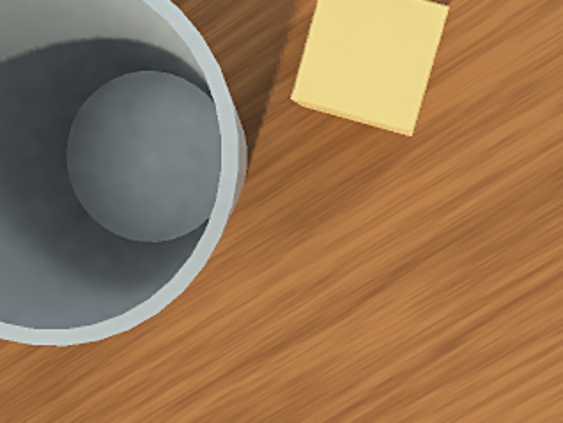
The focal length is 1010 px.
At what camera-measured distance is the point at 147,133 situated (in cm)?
25.9

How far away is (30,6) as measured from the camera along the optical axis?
20.1 cm

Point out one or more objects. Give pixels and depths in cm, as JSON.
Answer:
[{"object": "cup", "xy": [50, 149], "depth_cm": 25.3}, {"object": "cube", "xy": [369, 53], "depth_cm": 22.7}]

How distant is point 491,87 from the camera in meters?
0.25

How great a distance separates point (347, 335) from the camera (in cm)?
25.9

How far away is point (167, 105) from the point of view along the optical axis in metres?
0.26

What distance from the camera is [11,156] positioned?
0.770 feet

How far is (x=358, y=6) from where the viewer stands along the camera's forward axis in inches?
8.94
